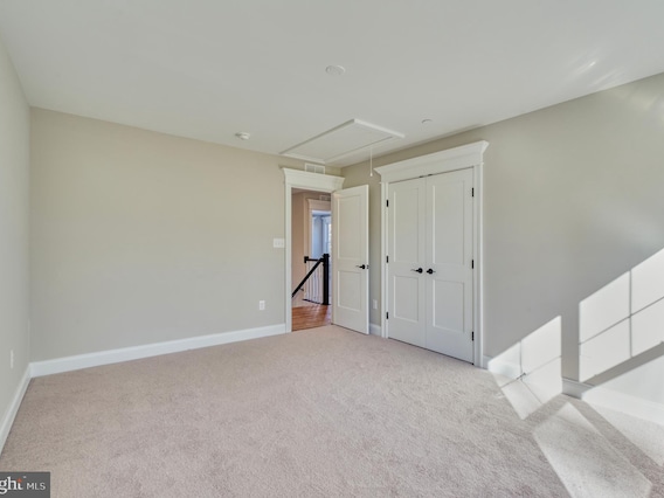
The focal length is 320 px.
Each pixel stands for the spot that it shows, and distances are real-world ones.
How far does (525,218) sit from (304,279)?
4.94 m

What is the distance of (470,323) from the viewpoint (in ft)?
11.4

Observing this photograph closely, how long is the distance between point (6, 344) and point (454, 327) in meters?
3.88

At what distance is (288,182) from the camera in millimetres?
4730

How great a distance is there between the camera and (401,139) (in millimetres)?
3888

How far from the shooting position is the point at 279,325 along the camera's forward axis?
4.67m

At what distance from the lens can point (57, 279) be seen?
10.7 ft

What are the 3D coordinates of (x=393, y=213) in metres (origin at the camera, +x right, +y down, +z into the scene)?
(0.84, -0.49, 4.36)

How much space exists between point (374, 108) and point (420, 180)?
4.22ft

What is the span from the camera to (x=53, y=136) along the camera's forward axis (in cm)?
324

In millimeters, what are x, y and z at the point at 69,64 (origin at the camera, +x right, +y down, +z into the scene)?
(-1889, -1329, 2393)

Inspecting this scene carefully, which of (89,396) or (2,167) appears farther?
(89,396)

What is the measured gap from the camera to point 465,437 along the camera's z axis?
2106mm

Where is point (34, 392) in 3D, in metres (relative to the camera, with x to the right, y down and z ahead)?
(-2.52, 1.22, 2.83)

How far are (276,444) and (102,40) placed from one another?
2.80m

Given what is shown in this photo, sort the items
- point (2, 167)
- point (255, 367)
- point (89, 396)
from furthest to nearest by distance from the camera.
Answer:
point (255, 367) → point (89, 396) → point (2, 167)

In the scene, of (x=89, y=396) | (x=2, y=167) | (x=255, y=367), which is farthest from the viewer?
(x=255, y=367)

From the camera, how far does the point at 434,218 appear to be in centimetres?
383

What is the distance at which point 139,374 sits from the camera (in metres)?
3.21

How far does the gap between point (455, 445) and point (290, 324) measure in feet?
10.1

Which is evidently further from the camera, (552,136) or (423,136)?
(423,136)

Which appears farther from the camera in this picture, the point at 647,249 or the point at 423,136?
the point at 423,136

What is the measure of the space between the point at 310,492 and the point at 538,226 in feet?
9.28
